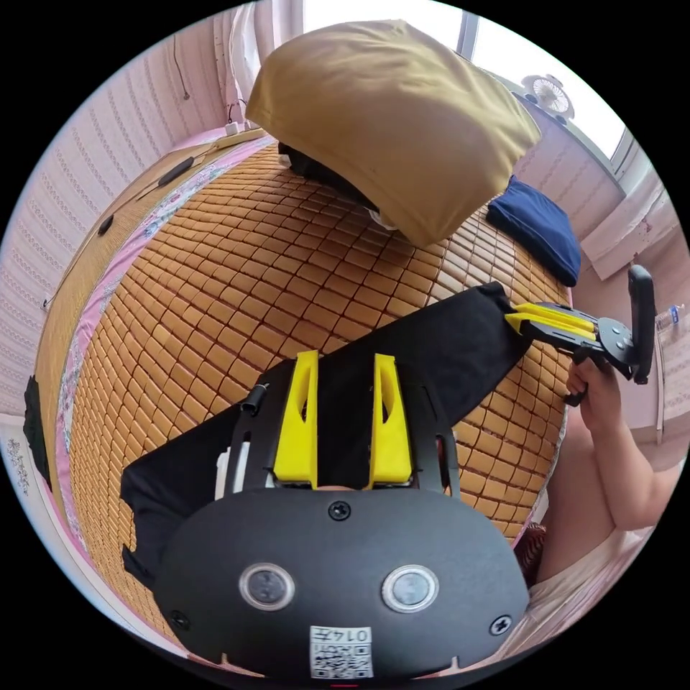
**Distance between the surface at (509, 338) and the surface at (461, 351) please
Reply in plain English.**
~0.106 m

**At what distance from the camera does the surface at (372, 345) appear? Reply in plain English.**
Looks like 0.270 m.

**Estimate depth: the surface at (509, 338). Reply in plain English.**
Estimated at 0.275 m.

